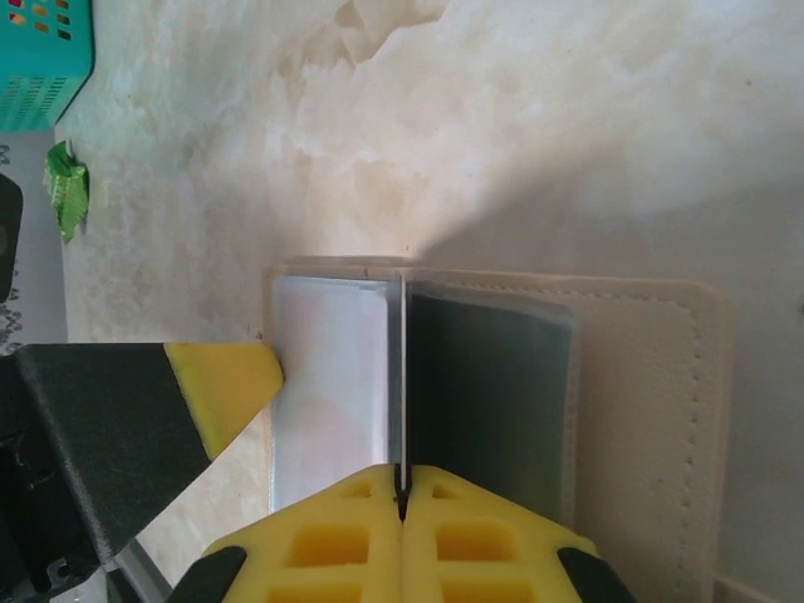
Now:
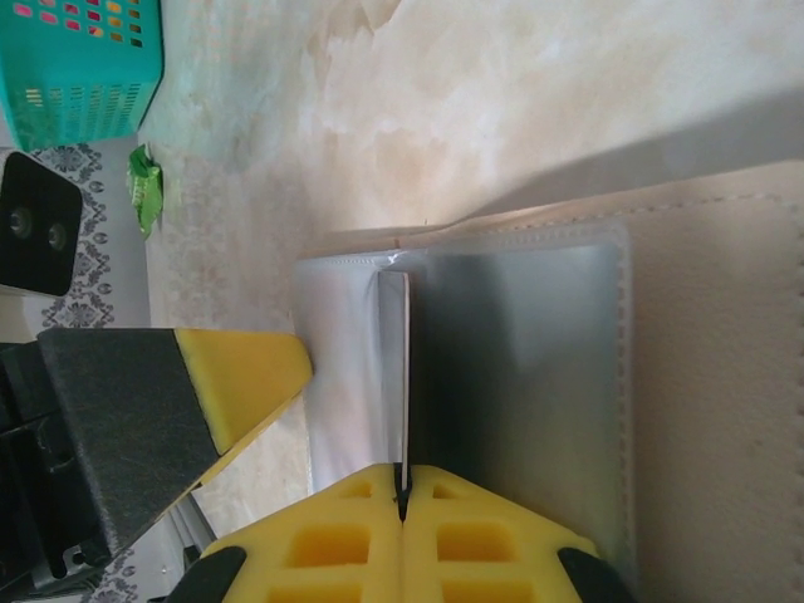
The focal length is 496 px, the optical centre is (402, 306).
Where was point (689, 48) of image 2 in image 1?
[656, 125]
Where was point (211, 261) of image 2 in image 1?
[152, 271]
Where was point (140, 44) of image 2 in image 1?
[67, 36]
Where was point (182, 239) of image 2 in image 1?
[114, 245]
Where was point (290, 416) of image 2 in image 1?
[248, 430]
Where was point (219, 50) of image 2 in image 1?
[168, 56]
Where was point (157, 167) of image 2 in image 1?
[82, 167]
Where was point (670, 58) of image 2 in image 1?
[640, 130]
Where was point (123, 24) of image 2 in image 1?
[49, 14]
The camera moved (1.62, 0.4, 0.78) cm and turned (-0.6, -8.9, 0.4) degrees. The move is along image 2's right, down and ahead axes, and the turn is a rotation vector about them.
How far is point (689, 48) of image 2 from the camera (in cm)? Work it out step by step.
Match in image 1: (656, 125)
Lens distortion: small
With the camera's turn undone = (656, 125) rotated by (0.6, 8.9, -0.4) degrees = (762, 98)
Parallax in x = 762 - 689 = 73 px
Pixels from centre = 762 - 402 = 360 px
Depth = (focal length * move right - pixels from centre * move ahead) / parallax = (496 * 1.62 - 360 * 0.78) / 73 = (803.52 - 280.8) / 73 = 522.72 / 73 = 7.2 cm
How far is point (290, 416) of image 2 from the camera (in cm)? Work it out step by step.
Match in image 1: (248, 430)
Lens distortion: small
With the camera's turn undone = (248, 430) rotated by (0.6, 8.9, -0.4) degrees = (330, 421)
Parallax in x = 330 - 290 = 40 px
Pixels from centre = 330 - 402 = -72 px
Depth = (focal length * move right - pixels from centre * move ahead) / parallax = (496 * 1.62 - (-72) * 0.78) / 40 = (803.52 - (-56.16)) / 40 = 859.68 / 40 = 21.5 cm
